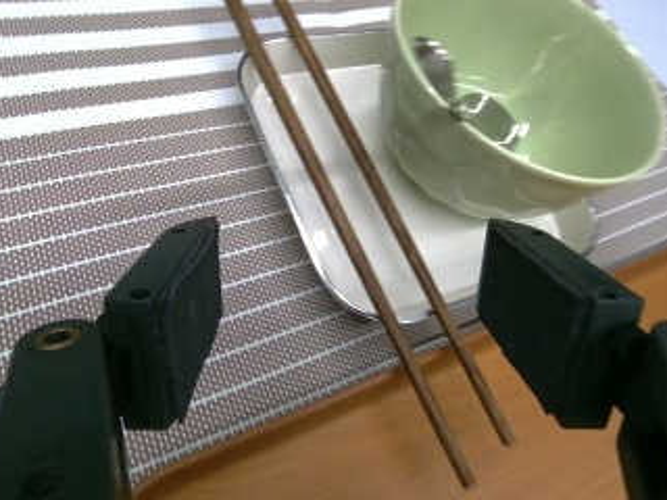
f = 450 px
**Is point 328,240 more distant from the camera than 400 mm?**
nope

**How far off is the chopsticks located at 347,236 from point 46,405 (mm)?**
approximately 128 mm

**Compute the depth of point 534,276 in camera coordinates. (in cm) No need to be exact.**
approximately 9 cm

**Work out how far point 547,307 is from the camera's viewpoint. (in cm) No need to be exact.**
approximately 9 cm

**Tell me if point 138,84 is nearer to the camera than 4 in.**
nope

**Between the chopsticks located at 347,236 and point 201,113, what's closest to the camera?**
the chopsticks located at 347,236

